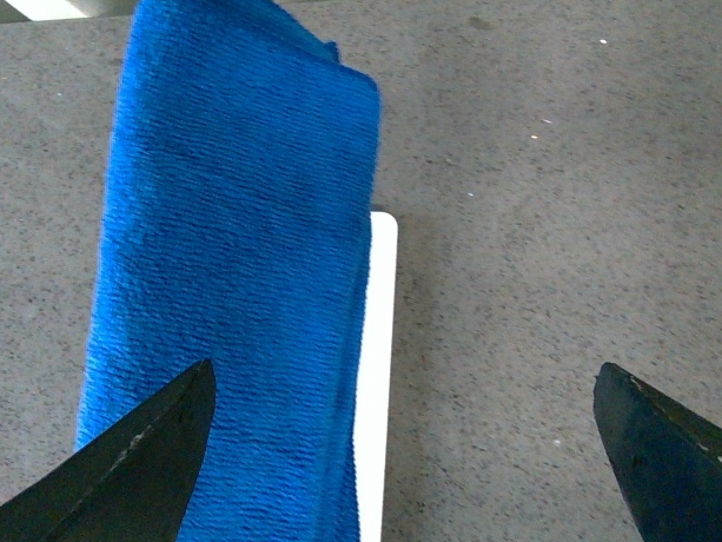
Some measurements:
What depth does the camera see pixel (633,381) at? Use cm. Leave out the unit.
9.2
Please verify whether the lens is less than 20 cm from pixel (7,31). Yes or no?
no
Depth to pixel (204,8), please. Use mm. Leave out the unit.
177
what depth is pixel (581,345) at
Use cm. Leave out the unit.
28.9
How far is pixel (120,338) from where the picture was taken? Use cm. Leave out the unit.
15.5
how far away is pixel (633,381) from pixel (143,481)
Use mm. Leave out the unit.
91
